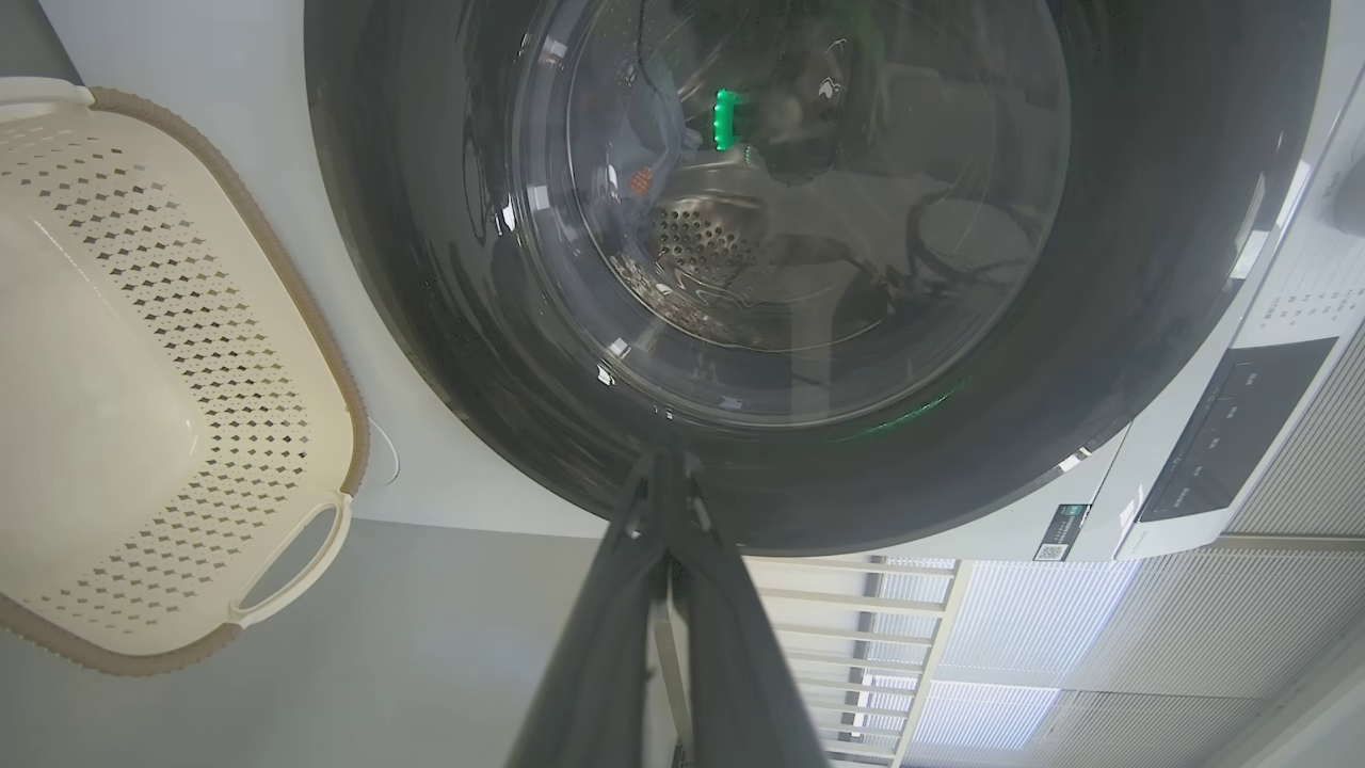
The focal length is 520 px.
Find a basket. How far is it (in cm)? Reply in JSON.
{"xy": [182, 414], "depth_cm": 40.1}
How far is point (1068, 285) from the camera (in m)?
0.258
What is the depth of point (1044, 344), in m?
0.271
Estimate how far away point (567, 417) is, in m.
0.343
